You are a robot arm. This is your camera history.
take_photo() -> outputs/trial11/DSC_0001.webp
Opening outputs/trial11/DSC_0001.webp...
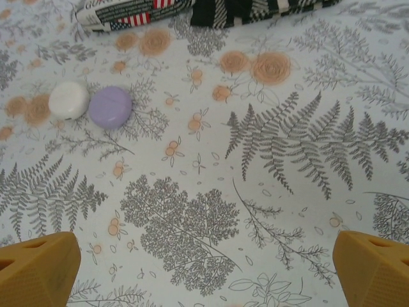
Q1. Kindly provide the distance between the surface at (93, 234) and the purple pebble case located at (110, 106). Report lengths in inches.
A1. Roughly 5 inches.

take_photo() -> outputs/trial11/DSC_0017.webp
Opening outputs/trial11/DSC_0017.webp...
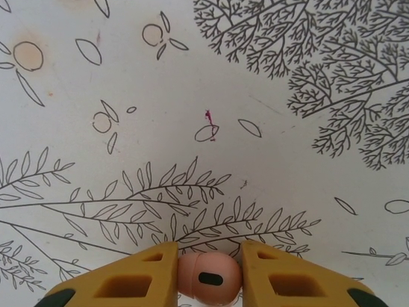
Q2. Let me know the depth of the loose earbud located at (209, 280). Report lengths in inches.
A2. Roughly 3 inches.

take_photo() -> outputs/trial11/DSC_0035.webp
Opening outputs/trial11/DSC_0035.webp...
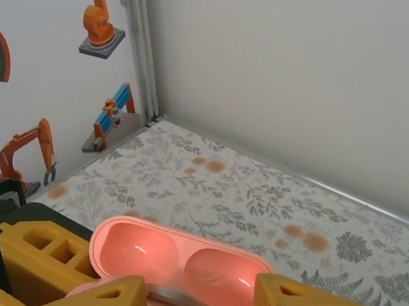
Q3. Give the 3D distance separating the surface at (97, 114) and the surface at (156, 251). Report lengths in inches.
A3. Roughly 31 inches.

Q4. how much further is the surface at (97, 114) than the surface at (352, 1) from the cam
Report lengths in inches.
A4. Roughly 12 inches.

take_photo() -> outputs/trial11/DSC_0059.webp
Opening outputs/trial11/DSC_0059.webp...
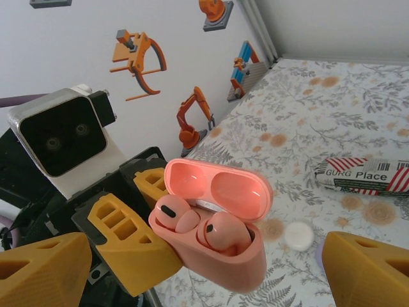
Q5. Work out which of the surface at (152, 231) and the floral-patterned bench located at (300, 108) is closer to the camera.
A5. The surface at (152, 231).

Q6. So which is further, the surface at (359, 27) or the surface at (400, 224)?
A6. The surface at (359, 27).

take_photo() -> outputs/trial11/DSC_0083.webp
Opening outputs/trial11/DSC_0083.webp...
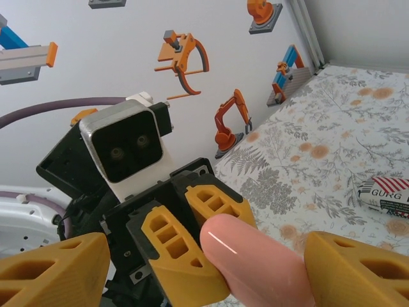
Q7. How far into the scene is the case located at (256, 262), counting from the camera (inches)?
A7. Roughly 4 inches.

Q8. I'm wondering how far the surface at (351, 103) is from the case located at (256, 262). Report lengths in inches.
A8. Roughly 25 inches.

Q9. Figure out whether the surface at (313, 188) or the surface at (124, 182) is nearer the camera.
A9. The surface at (124, 182).

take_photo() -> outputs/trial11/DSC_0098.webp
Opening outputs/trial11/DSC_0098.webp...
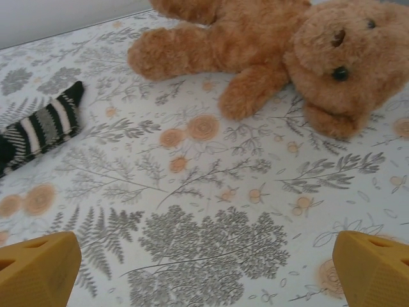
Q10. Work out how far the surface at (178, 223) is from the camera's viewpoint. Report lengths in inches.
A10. Roughly 10 inches.

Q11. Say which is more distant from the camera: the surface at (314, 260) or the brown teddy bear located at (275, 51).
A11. The brown teddy bear located at (275, 51).

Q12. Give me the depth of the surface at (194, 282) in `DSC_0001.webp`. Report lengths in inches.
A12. Roughly 9 inches.

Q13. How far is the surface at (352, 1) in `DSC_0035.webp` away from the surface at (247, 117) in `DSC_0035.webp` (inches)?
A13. Roughly 13 inches.

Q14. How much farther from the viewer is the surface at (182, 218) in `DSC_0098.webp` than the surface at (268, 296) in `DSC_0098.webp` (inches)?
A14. Roughly 2 inches.

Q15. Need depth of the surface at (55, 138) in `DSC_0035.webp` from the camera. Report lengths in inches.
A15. Roughly 30 inches.

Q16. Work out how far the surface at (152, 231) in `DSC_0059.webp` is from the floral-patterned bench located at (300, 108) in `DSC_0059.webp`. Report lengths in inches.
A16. Roughly 23 inches.

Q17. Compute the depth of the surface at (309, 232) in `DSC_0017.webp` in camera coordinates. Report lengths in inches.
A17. Roughly 4 inches.

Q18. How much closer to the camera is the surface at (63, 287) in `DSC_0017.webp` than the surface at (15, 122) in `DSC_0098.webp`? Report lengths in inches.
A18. 11 inches.

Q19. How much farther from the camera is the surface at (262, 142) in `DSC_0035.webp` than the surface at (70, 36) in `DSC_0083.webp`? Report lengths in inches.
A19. 10 inches.

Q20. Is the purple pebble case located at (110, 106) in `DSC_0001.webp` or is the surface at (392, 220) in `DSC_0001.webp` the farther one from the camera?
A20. The purple pebble case located at (110, 106) in `DSC_0001.webp`.

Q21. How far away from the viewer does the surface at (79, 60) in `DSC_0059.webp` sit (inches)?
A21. Roughly 24 inches.

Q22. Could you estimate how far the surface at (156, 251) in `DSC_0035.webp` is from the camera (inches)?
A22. Roughly 4 inches.

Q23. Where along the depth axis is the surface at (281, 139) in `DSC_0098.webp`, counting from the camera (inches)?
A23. Roughly 11 inches.

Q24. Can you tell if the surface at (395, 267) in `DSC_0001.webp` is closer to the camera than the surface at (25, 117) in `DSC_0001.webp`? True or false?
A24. True.

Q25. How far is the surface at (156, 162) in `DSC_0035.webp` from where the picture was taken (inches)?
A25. Roughly 31 inches.

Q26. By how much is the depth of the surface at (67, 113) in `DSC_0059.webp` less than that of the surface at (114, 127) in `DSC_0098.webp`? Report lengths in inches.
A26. 7 inches.

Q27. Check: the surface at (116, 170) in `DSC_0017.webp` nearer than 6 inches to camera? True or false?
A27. True.

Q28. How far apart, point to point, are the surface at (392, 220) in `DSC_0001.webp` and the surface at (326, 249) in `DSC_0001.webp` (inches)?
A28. Roughly 2 inches.

